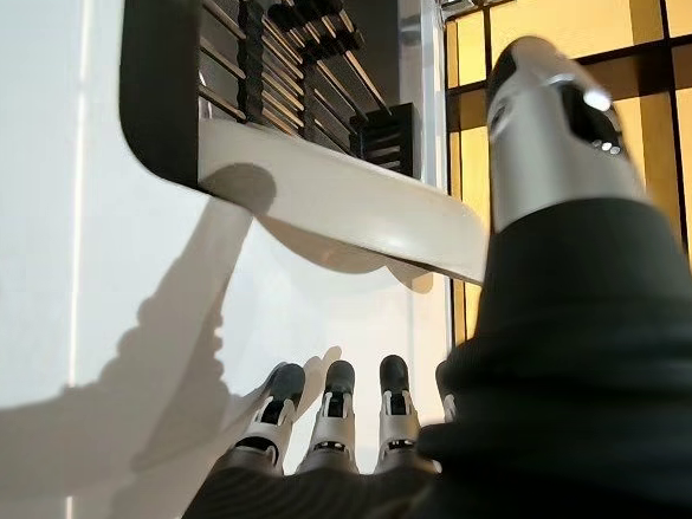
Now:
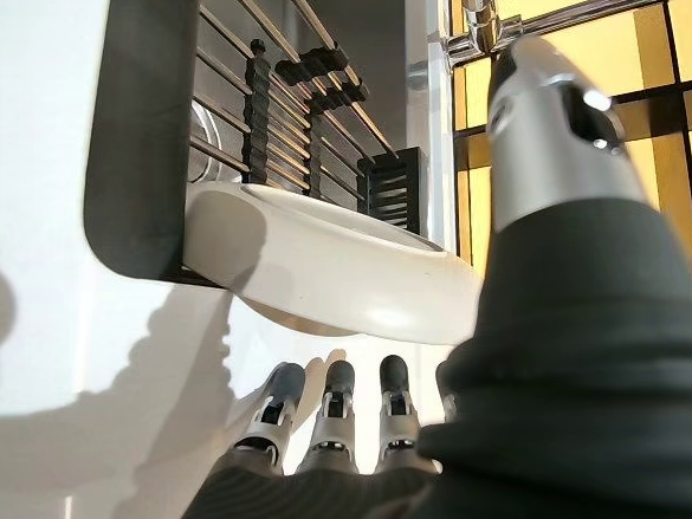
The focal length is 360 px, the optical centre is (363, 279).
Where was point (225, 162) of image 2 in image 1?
[222, 108]
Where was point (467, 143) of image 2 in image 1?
[459, 102]
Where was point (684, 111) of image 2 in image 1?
[672, 69]
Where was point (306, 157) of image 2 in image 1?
[301, 109]
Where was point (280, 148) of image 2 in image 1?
[275, 98]
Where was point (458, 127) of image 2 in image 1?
[450, 84]
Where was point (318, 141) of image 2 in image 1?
[312, 93]
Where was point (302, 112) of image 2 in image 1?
[295, 62]
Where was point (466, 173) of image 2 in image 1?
[458, 134]
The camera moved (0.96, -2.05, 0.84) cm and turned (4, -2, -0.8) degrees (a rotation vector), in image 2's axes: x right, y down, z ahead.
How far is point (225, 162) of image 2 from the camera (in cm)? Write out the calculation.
In image 1: (222, 108)
Lens distortion: small
With the camera's turn undone = (222, 108) rotated by (-4, 2, 0.8) degrees = (242, 138)
Parallax in y = 138 - 162 = -24 px
Pixels from centre = 138 - 279 = -141 px
Depth = (focal length * move down - pixels from centre * move ahead) / parallax = (360 * (-2.05) - (-141) * 0.84) / (-24) = (-738 - (-118.44)) / (-24) = -619.56 / (-24) = 25.8 cm
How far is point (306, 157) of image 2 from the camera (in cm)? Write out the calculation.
In image 1: (301, 109)
Lens distortion: small
With the camera's turn undone = (301, 109) rotated by (-4, 2, 0.8) degrees = (318, 139)
Parallax in y = 139 - 157 = -18 px
Pixels from centre = 139 - 279 = -140 px
Depth = (focal length * move down - pixels from centre * move ahead) / parallax = (360 * (-2.05) - (-140) * 0.84) / (-18) = (-738 - (-117.6)) / (-18) = -620.4 / (-18) = 34.5 cm
